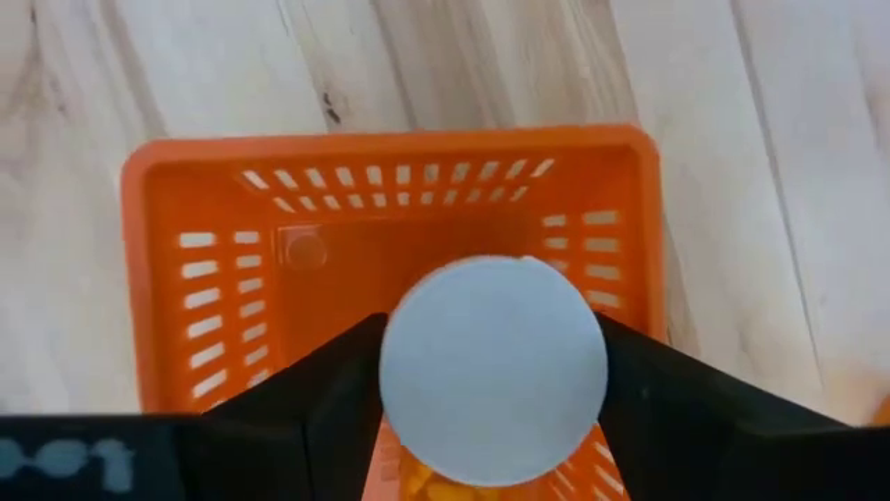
What distance is the round white cap near (x=495, y=365) from the camera at? [cm] Leave out the unit.
Answer: 8
